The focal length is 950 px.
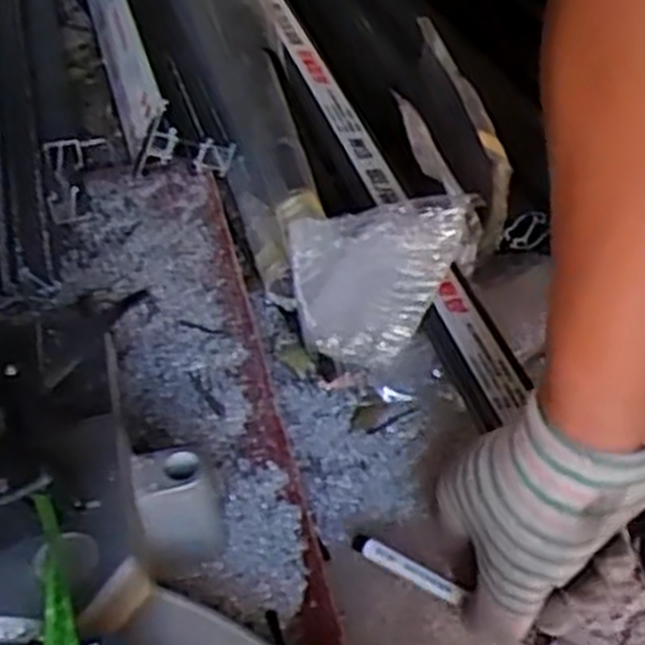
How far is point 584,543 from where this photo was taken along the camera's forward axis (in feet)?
1.264

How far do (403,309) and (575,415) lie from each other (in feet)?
0.585

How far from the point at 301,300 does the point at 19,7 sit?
0.563m

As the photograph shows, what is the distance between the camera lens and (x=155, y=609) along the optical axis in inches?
15.67

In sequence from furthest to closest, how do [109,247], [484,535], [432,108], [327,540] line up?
[432,108] → [109,247] → [327,540] → [484,535]

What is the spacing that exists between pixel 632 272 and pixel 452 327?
0.210 metres

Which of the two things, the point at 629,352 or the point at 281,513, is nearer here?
the point at 629,352

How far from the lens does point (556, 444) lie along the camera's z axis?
1.247ft

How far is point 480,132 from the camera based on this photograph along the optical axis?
62.0cm

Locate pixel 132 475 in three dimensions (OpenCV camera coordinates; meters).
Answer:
(-0.085, 0.068, 0.432)

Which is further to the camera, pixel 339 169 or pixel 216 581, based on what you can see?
pixel 339 169

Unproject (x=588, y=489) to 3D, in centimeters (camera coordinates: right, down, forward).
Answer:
(10.6, 6.6, 37.6)

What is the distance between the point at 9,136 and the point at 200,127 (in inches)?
6.23

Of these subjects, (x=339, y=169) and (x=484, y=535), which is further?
(x=339, y=169)

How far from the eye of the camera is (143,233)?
0.670m

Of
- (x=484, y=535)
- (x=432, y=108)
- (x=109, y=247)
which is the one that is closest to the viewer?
(x=484, y=535)

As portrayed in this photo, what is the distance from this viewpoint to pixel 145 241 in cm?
66.4

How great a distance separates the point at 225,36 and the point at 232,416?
0.375 m

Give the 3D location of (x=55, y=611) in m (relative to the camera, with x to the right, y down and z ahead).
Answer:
(-0.096, 0.104, 0.350)

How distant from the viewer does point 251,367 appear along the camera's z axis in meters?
0.574

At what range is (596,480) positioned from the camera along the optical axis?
1.234 ft

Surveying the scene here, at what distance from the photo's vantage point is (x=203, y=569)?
1.511 ft

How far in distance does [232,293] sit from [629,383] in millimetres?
314
